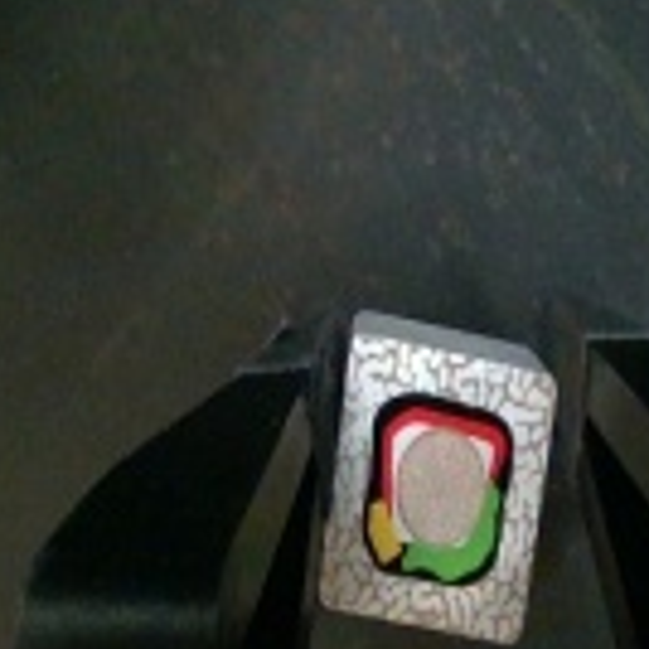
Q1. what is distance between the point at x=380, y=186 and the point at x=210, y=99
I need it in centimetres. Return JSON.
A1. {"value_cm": 4.3}

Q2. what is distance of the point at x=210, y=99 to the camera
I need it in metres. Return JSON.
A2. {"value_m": 0.180}

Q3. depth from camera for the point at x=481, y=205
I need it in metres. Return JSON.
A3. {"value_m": 0.174}

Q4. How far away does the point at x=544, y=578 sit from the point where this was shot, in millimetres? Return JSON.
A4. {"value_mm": 181}

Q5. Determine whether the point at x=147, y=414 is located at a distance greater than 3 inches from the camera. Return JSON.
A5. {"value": true}

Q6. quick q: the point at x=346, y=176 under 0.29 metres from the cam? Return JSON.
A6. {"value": true}

